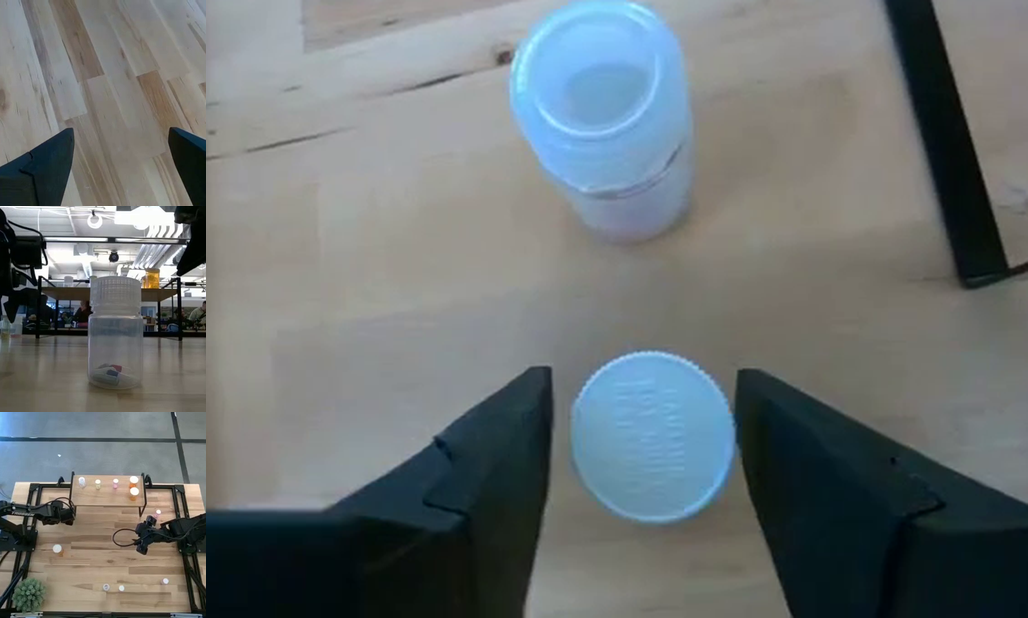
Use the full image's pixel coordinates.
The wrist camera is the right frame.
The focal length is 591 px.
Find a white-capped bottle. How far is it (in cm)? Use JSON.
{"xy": [650, 434], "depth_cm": 9.4}
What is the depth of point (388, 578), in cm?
3.9
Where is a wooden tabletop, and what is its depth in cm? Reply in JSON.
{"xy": [345, 345], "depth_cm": 17.6}
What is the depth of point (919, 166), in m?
0.156
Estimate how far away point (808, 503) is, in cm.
7.8
